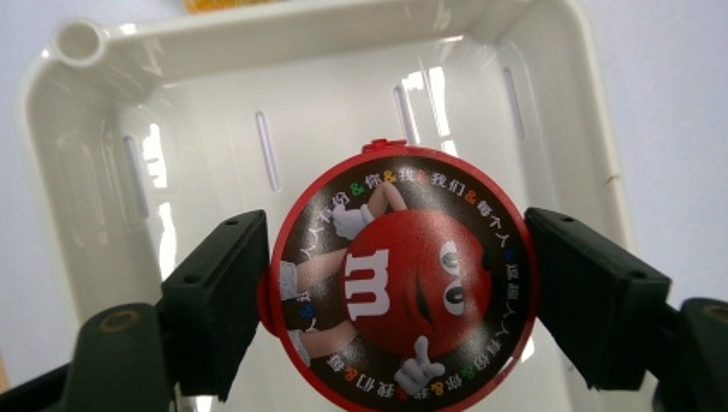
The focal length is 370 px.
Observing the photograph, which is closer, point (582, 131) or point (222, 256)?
point (222, 256)

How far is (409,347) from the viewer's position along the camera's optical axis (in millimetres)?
83

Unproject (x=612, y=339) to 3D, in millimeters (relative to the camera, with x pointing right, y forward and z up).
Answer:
(45, 67, -24)

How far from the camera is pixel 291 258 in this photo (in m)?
0.083

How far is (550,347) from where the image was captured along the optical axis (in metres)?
0.185

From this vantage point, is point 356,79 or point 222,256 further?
point 356,79

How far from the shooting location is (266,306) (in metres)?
0.087

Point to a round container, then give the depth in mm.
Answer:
[400,278], 82 mm

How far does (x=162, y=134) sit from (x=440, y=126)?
12.4 cm

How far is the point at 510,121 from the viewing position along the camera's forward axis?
18.2 centimetres

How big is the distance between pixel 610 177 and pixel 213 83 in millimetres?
170

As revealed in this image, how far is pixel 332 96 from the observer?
17.0 cm

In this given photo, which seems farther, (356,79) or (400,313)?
(356,79)

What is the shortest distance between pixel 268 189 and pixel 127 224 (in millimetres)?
59

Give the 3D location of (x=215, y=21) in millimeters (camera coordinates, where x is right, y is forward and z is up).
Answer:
(-51, 129, 64)

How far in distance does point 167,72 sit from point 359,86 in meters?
0.081

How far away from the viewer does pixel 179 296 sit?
63 mm

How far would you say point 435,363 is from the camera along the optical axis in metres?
0.083
